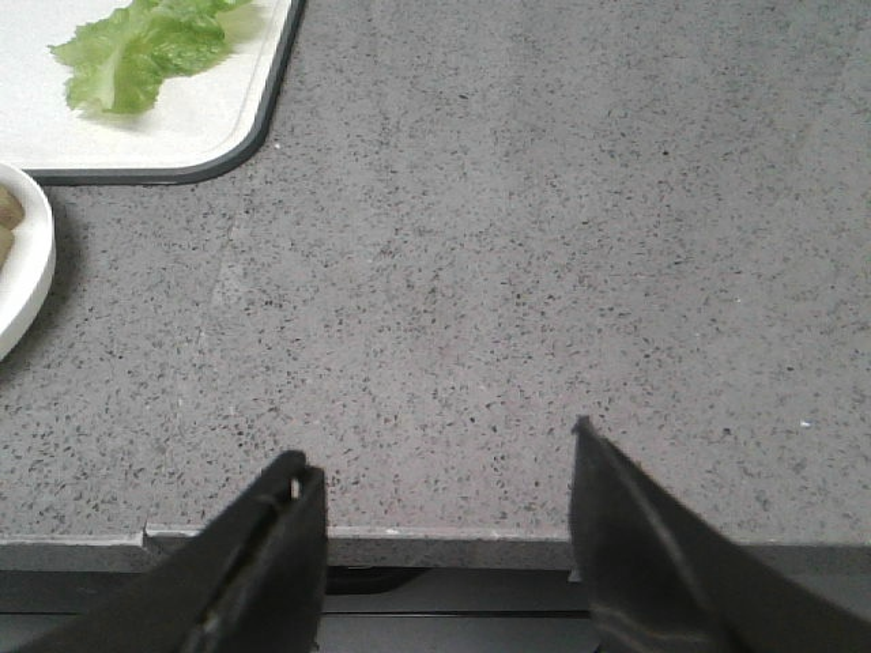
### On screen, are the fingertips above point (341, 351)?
no

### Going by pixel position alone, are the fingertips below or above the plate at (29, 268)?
below

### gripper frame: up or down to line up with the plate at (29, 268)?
down

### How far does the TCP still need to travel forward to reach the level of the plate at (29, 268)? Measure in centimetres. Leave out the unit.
21.7

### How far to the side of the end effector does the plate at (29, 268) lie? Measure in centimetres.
left 20.1

